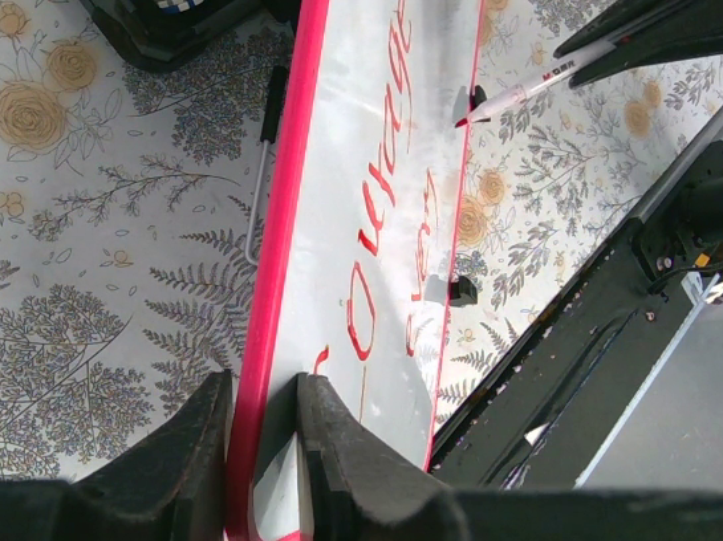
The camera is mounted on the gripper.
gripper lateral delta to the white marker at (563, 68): 0.140 m right
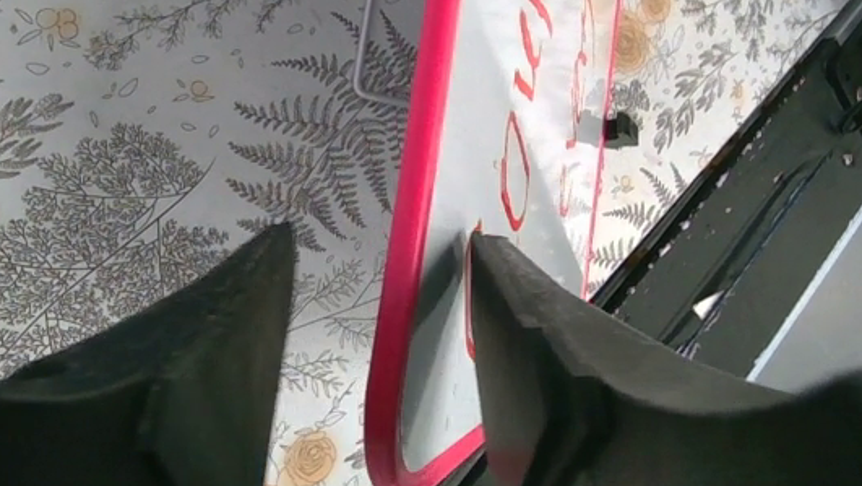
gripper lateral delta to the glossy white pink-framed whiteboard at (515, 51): 0.035 m right
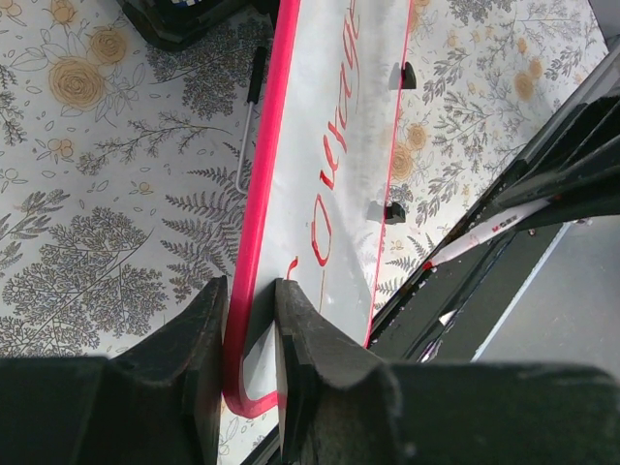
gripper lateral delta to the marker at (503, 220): 0.142 m right
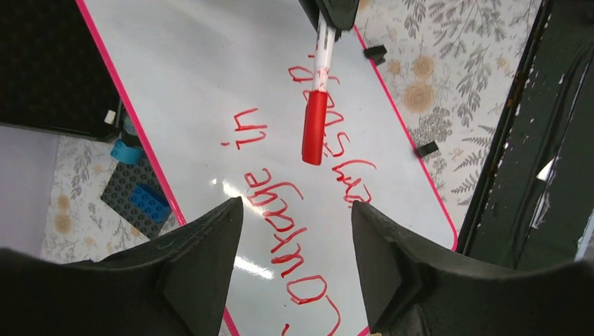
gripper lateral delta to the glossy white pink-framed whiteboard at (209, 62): 0.087 m left
